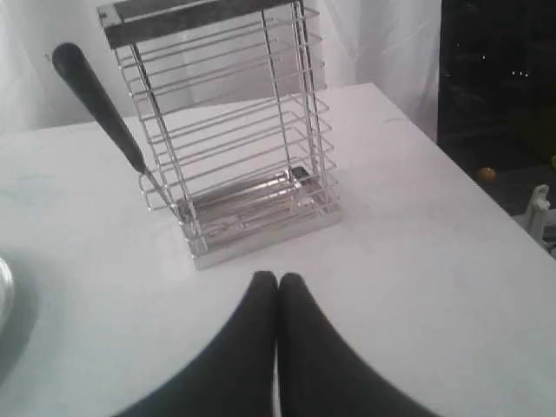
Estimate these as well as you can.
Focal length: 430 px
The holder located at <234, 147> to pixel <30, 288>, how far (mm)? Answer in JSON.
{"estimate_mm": 283}
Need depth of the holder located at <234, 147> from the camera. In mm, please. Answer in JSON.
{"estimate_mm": 571}
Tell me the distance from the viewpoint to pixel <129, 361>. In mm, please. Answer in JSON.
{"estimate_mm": 320}
